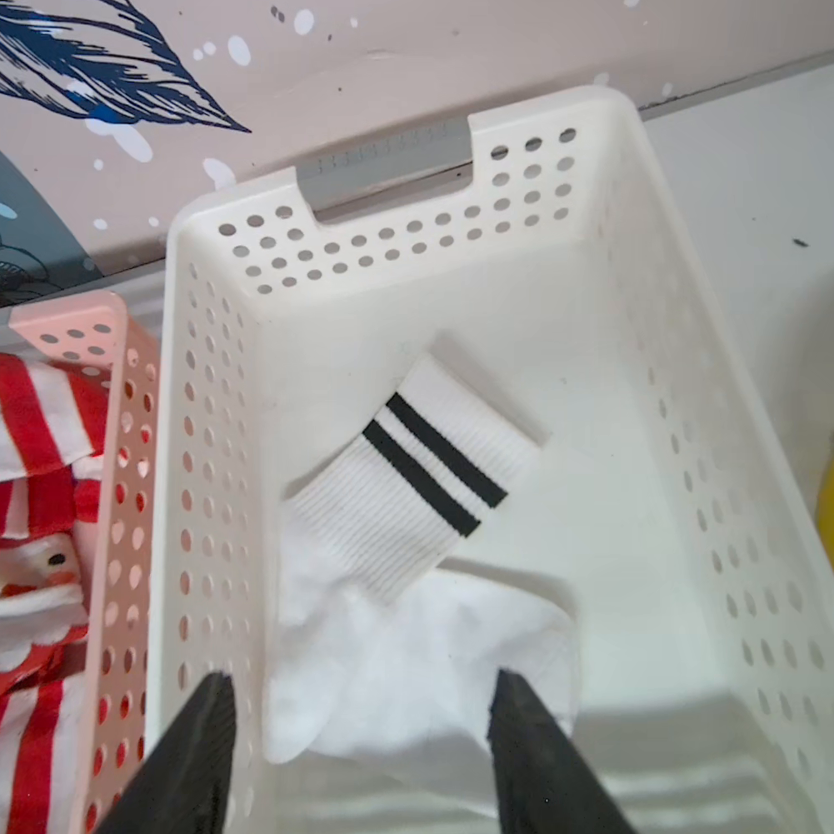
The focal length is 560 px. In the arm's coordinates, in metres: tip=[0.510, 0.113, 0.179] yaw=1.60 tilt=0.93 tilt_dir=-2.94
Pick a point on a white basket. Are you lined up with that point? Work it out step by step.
White basket: pixel (534, 274)
Where the gripper would land if lowered vertically: (444, 686)
Offset right in the picture ~ 0.058 m
Offset up in the picture ~ 0.183 m
Picture right, in the arm's axes = (cos(yaw), sin(yaw)) = (cos(1.60), sin(1.60)) = (-0.029, 1.000)
Picture up, in the arm's axes = (-sin(yaw), cos(yaw)) = (-1.000, -0.029)
Move = offset right * picture right + offset up * picture up = 0.058 * (-0.029, 1.000) + 0.183 * (-1.000, -0.029) = (-0.185, 0.053) m
Goal = tip + move = (0.510, 0.113) + (-0.185, 0.053) = (0.325, 0.166) m
Length of the move = sqrt((-0.185)**2 + 0.053**2) = 0.192 m
Lined up (within 0.02 m)? 0.192 >= 0.02, so no
